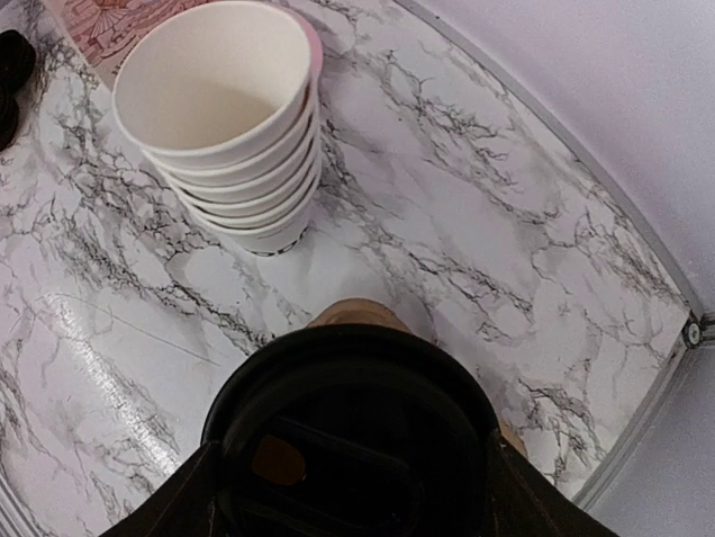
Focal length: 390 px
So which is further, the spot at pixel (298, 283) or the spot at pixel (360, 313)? The spot at pixel (298, 283)
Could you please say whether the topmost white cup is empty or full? It is empty
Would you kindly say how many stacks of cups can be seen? One stack
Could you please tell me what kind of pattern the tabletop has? Grey marble-like veining
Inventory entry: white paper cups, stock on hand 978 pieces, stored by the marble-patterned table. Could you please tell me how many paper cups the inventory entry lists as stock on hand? The entry lists 978 pieces in stock.
